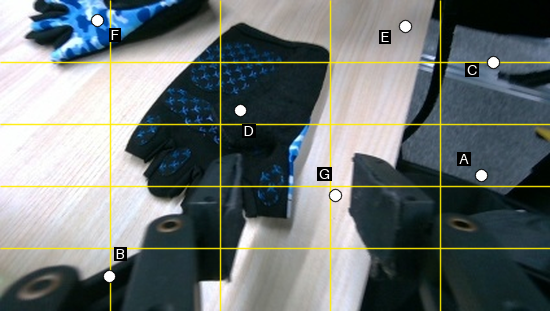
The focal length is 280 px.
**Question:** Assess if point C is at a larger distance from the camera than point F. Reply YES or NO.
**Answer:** YES

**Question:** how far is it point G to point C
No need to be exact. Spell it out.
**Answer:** one hundred thirty-nine centimetres

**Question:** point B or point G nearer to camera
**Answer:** point B

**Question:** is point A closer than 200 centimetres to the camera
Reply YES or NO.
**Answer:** YES

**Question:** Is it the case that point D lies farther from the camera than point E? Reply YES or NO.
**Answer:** NO

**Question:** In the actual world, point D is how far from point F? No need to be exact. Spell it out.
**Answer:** twelve centimetres

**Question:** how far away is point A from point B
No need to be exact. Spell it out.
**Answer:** one hundred nine centimetres

